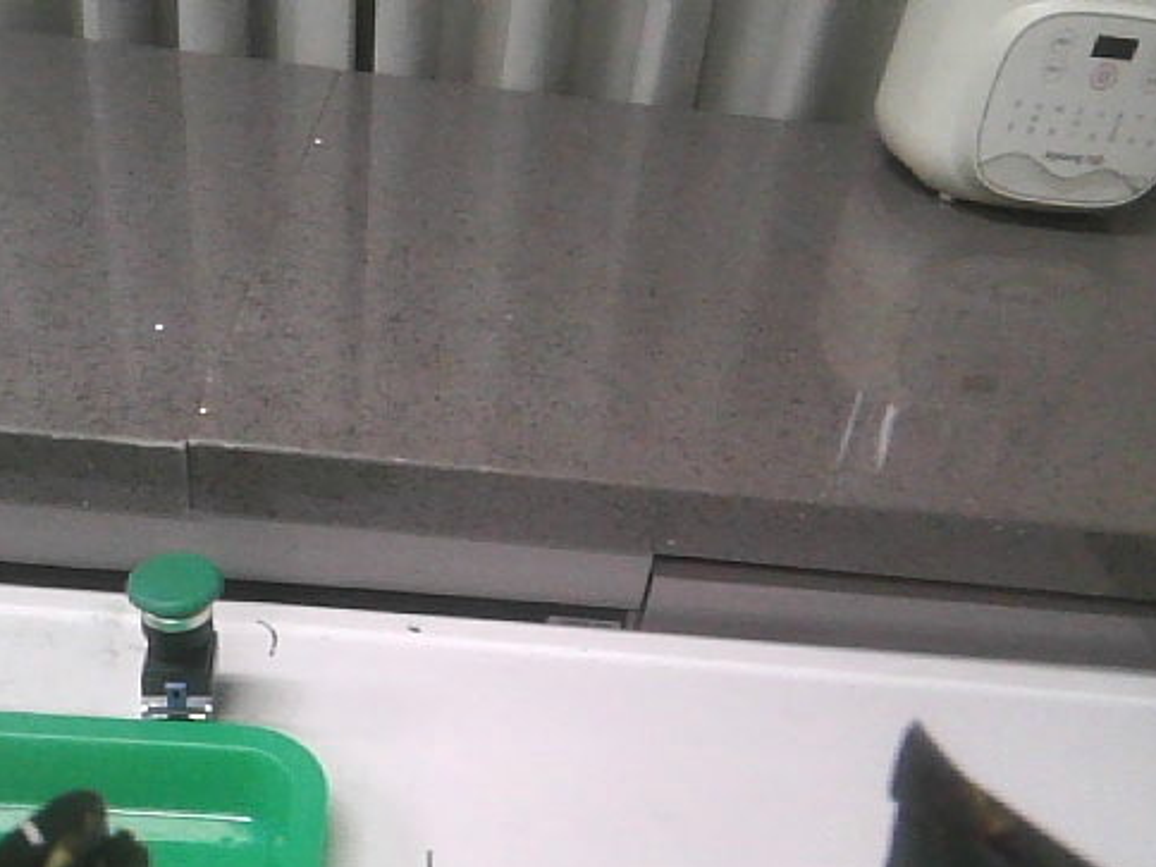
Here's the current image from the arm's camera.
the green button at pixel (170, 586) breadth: 3.8 cm
